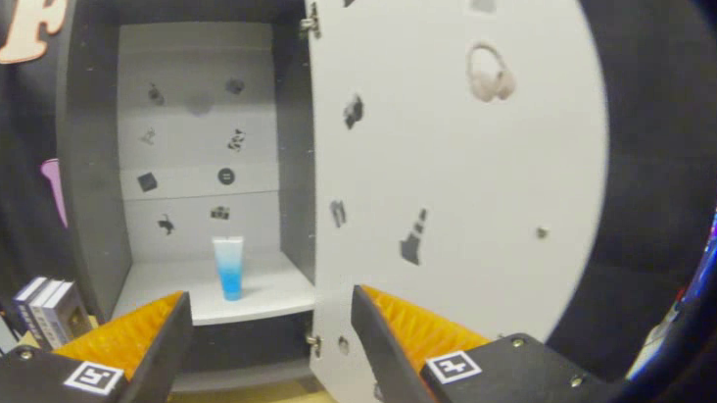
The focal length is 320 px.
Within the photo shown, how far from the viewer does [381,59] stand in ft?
1.009

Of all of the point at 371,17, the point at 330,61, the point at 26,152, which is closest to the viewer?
the point at 371,17

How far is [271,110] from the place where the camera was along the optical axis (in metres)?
0.708

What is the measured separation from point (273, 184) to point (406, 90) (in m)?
0.515

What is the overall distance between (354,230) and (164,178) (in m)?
0.466

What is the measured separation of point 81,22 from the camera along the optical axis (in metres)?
0.260

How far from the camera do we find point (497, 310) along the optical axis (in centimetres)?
22.4

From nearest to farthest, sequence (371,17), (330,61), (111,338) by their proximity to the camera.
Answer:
(111,338) → (371,17) → (330,61)

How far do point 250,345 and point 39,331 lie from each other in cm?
49.1

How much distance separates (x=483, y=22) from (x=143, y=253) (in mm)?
756

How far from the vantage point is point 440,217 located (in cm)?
27.6

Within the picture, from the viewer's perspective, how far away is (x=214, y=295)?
507 millimetres

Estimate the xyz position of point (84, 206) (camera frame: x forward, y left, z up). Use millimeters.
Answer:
(325, 369, -19)

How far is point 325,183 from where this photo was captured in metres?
0.452

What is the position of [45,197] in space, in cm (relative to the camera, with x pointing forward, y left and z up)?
(55.5, 81.6, -1.6)

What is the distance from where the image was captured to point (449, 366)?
0.274 ft

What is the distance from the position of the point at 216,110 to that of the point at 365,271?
53.0cm

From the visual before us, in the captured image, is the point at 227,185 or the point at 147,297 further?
the point at 227,185

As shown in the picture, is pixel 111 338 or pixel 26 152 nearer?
pixel 111 338

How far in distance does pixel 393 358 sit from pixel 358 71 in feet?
1.111

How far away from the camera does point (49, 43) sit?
18.15 inches

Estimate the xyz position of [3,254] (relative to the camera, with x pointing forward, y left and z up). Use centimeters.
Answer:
(48.8, 99.3, -23.4)
